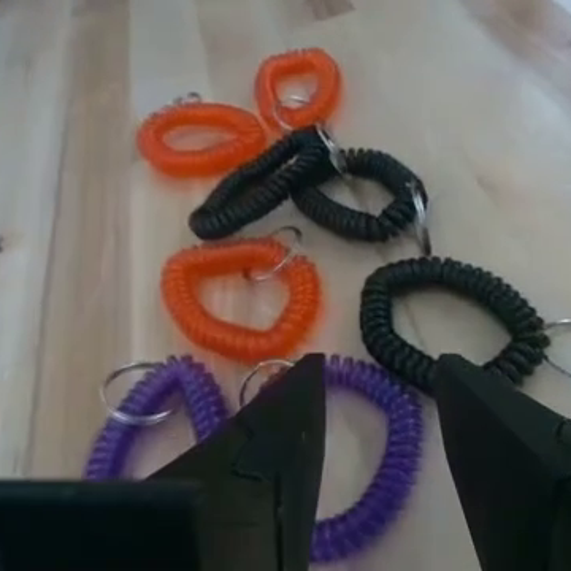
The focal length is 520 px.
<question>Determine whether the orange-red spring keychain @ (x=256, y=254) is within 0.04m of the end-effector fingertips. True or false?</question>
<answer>False.</answer>
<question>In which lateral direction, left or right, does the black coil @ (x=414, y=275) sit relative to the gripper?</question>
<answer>right</answer>
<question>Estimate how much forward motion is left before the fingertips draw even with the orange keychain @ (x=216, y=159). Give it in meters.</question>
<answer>0.130</answer>
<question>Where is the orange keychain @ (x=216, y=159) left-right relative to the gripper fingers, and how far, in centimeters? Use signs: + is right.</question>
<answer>-6.3</answer>
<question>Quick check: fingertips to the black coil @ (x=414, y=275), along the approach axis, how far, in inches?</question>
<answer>2.3</answer>
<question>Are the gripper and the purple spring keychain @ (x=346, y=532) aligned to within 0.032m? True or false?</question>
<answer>False.</answer>
